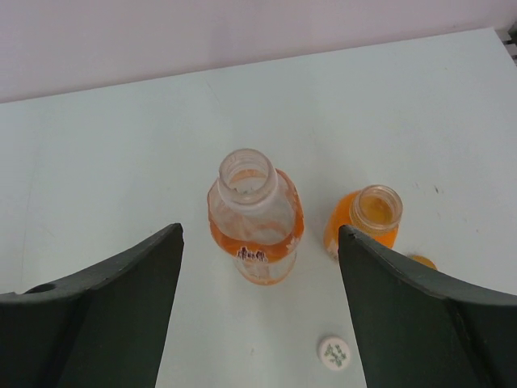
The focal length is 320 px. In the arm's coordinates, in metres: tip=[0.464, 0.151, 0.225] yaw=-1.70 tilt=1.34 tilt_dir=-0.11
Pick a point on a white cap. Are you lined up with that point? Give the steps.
White cap: pixel (334, 351)
Spot straight below the gripper: (267, 257)
Gap right in the picture ≈ 0.053 m
Gap up in the picture ≈ -0.054 m
Picture right, in the arm's axes = (cos(yaw), sin(yaw)) = (cos(-1.70), sin(-1.70)) = (-0.129, -0.992)
Picture up, in the arm's axes = (-sin(yaw), cos(yaw)) = (0.992, -0.129)
Move = gap right · picture right + gap up · picture up = 0.053 · (-0.129, -0.992) + (-0.054) · (0.992, -0.129) = (-0.060, -0.046) m
Goal = tip + move = (0.464, 0.151) + (-0.060, -0.046) = (0.404, 0.105) m
Length of the move = √((-0.060)² + (-0.046)²) = 0.076 m
Lined up (within 0.02 m)? 0.076 ≥ 0.02, so no
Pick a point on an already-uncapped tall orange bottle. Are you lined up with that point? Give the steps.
Already-uncapped tall orange bottle: pixel (372, 209)
Spot straight below the gripper: (267, 257)
Gap right in the picture ≈ 0.083 m
Gap up in the picture ≈ 0.051 m
Picture right, in the arm's axes = (cos(yaw), sin(yaw)) = (cos(-1.70), sin(-1.70)) = (-0.129, -0.992)
Picture up, in the arm's axes = (-sin(yaw), cos(yaw)) = (0.992, -0.129)
Move = gap right · picture right + gap up · picture up = 0.083 · (-0.129, -0.992) + 0.051 · (0.992, -0.129) = (0.040, -0.089) m
Goal = tip + move = (0.464, 0.151) + (0.040, -0.089) = (0.504, 0.062) m
Length of the move = √(0.040² + (-0.089)²) = 0.098 m
Lined up (within 0.02 m)? 0.098 ≥ 0.02, so no
